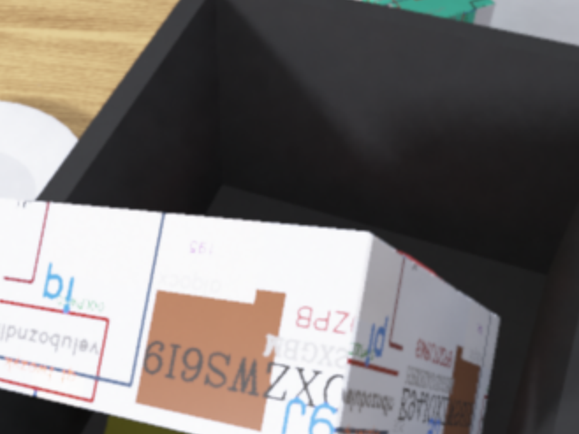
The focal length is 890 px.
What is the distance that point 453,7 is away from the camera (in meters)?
0.702

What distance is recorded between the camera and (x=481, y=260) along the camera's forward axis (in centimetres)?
61.5

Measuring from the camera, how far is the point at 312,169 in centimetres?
61.3

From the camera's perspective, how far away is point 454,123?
0.546 metres

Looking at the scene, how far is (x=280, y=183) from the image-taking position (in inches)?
24.96

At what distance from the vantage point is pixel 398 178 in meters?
0.592

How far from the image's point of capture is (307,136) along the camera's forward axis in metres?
0.593
